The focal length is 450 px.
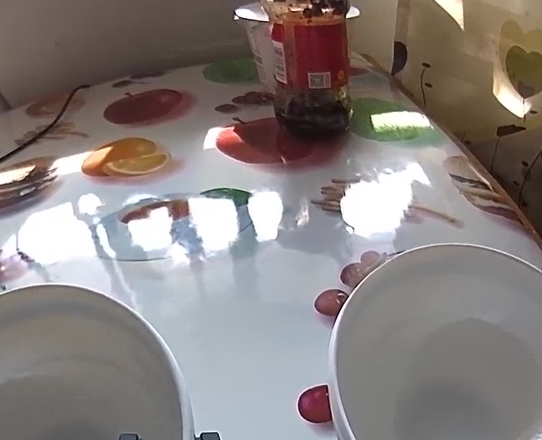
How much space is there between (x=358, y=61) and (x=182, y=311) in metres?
0.42

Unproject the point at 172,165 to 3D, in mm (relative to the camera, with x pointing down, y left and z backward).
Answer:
(-43, 73, -338)

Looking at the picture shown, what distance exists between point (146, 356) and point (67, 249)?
0.570ft

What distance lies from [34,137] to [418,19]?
43.4cm

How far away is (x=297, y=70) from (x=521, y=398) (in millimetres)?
263

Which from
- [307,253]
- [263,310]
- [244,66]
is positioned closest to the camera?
[263,310]

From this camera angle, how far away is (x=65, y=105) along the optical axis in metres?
0.46

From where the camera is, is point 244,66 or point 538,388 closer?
point 538,388

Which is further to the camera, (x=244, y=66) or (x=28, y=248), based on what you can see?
(x=244, y=66)

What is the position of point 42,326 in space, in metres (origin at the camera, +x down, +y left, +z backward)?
(0.034, 0.076, -0.133)

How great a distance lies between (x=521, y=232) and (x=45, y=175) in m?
0.37

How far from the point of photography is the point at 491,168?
453 mm

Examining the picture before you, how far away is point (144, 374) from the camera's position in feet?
0.41

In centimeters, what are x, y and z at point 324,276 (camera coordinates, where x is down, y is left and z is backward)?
(2.9, -2.9, -23.9)

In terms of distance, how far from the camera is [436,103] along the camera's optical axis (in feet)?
1.55

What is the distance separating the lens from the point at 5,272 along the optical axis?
25.3 centimetres

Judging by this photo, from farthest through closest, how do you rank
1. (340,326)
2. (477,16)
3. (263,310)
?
(477,16), (263,310), (340,326)

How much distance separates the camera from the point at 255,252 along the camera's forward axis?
25.5cm

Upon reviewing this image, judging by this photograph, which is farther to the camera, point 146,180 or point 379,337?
point 146,180

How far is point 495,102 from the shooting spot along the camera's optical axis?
425 mm

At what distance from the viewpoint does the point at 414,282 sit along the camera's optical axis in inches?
6.24

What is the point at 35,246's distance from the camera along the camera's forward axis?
0.27 metres

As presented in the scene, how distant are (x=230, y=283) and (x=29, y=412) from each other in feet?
0.42
